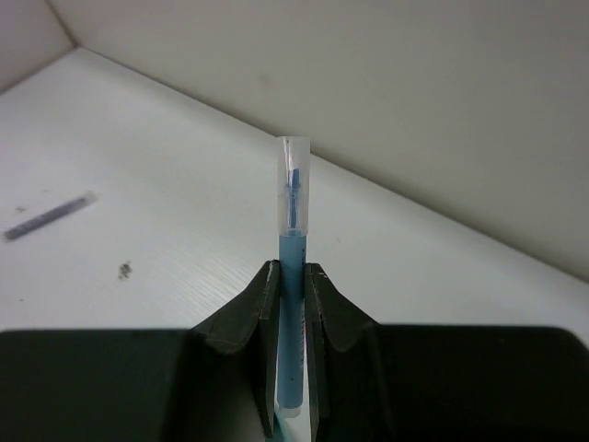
Judging from the image, how far is point (267, 22) from point (502, 197) in cm? Roughly is fine. Say it as you would aloud. Answer: twenty-nine centimetres
Depth estimate for point (536, 81), please. [cm] Roughly is fine. Say it as you would aloud. Answer: twenty-five centimetres
Depth estimate for point (267, 22), please. [cm] Roughly is fine. Say it as you would aloud. Answer: thirty-seven centimetres
In terms of distance to the camera, which is greater: point (502, 197) or point (515, 63)? Answer: point (502, 197)
